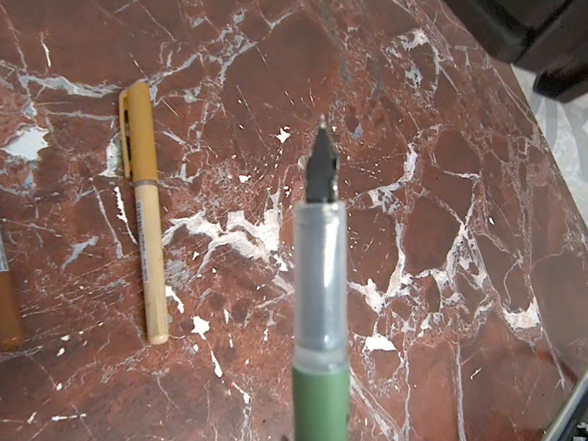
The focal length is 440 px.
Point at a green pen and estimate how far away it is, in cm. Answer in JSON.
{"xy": [320, 360], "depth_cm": 8.4}
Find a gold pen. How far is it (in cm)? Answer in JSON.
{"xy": [133, 99], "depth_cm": 25.2}
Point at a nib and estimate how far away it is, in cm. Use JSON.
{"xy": [320, 167], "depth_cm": 8.4}
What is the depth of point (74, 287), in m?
0.22
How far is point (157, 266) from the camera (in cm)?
23.3
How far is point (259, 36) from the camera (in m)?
0.34
